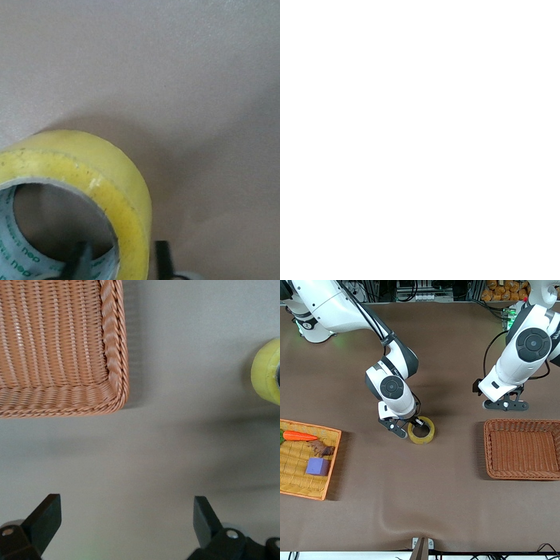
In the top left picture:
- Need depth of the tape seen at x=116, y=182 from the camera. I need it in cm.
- 13.7 cm.
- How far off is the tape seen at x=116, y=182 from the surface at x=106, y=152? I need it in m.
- 0.031 m.
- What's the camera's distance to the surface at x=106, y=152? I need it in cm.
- 16.4 cm.
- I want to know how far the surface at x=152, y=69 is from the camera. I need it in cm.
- 17.5 cm.
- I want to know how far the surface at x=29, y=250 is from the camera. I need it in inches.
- 7.6 in.
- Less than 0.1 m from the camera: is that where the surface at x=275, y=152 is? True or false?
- False.
